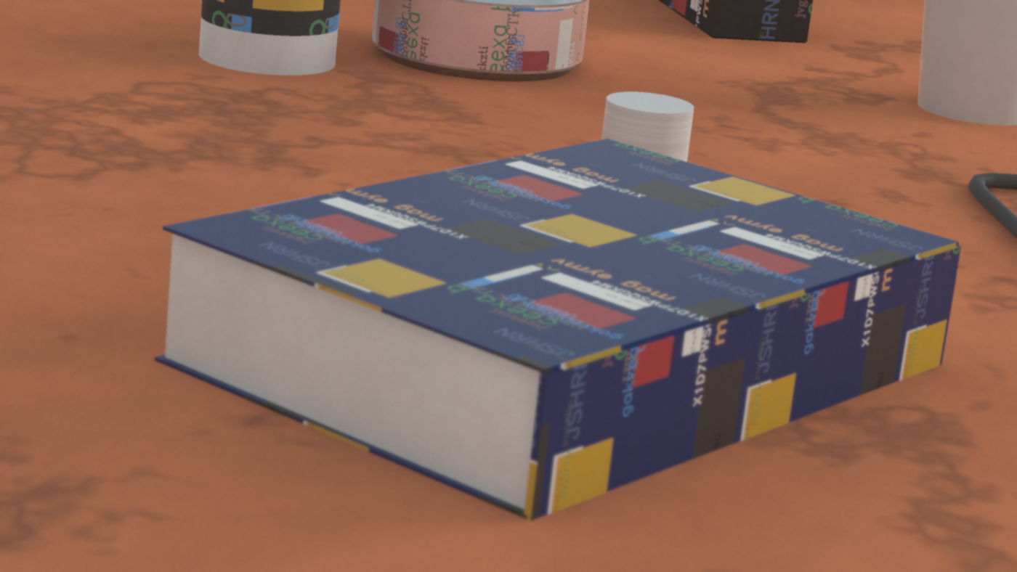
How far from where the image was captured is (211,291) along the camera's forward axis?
560mm

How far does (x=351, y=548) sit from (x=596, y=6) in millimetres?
635

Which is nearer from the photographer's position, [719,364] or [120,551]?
[120,551]

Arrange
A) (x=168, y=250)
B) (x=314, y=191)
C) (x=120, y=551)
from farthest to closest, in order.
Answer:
1. (x=314, y=191)
2. (x=168, y=250)
3. (x=120, y=551)

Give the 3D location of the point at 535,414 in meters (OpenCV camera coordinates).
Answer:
(0.006, 0.027, 0.500)

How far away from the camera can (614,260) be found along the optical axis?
1.885 ft

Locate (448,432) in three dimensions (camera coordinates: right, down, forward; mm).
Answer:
(-13, 32, 517)

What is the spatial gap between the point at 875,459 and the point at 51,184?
0.922 ft

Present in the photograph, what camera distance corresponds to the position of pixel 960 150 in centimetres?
88.0

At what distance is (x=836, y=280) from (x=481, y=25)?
13.68 inches

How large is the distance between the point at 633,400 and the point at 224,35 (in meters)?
0.403

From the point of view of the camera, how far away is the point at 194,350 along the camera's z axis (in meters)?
0.567

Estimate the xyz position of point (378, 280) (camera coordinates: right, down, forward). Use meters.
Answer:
(-0.030, -0.001, 0.540)

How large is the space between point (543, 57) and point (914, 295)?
0.328 meters

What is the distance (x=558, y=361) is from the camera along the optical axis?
1.639ft

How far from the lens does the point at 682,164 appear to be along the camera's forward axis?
674mm

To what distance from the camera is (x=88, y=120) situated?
79.0 centimetres

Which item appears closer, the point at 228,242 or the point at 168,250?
the point at 228,242

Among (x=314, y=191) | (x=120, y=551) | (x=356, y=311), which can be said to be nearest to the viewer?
(x=120, y=551)

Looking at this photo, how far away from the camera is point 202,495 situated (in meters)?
0.499

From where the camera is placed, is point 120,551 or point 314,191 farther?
point 314,191

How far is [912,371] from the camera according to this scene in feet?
2.039

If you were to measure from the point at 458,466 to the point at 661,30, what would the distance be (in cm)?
55.4
